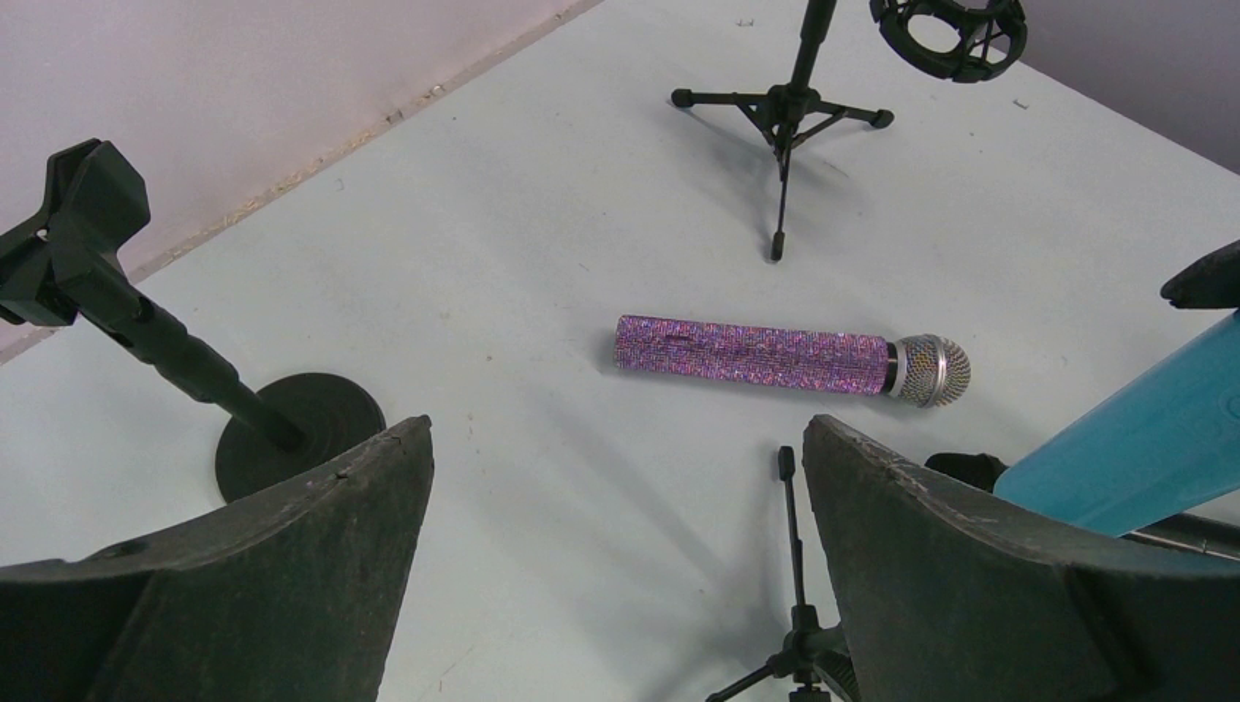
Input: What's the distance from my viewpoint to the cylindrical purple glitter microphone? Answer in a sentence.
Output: It's about 41.0cm away.
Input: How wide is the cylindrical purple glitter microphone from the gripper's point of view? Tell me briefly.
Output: Around 3.8cm, I'd say.
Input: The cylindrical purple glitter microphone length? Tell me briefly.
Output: 23.3cm.
